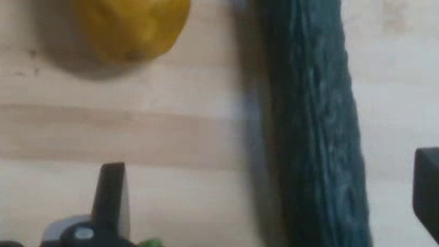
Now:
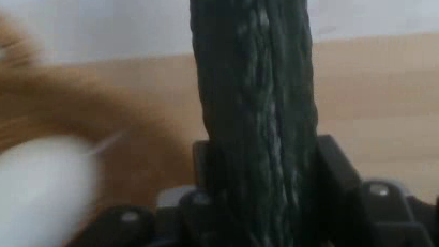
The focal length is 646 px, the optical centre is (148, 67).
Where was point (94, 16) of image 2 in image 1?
out of view
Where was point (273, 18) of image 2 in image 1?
moved
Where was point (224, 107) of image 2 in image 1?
moved
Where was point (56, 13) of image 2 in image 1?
out of view
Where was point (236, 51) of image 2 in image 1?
moved
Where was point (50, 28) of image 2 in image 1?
out of view
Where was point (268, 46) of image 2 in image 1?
moved
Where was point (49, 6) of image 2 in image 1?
out of view
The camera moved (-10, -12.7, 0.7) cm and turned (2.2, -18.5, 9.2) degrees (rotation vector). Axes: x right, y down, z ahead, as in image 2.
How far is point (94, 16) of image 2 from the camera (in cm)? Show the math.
In image 1: out of view, so can't triangulate
Estimated depth ≈ 39.8 cm
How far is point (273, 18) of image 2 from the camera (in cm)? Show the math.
In image 1: it moved, so can't triangulate
Estimated depth ≈ 15.4 cm
